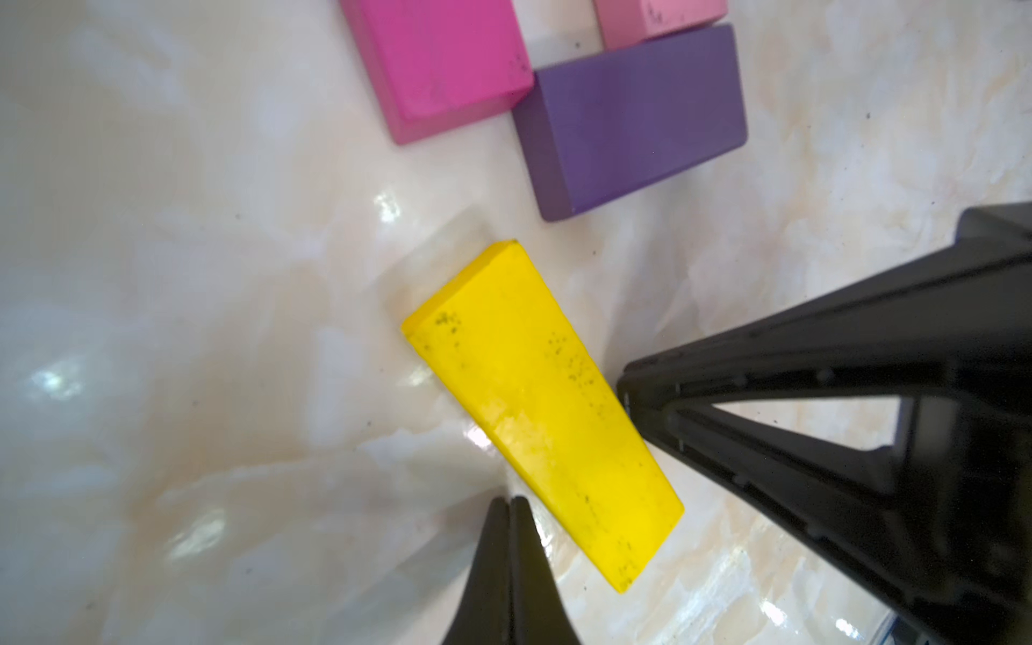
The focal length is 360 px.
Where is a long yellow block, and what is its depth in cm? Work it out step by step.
Location: (535, 403)
Opposite edges: (507, 459), (603, 380)
Size in the image = √((603 - 507)² + (459 - 380)²) = 124 px
True size ≈ 2.8 cm
Depth = focal length · true size / size in the image = 360 · 2.8 / 124 = 8.1 cm
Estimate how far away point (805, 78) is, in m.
0.128
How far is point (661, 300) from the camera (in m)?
0.112
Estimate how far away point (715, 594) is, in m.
0.140
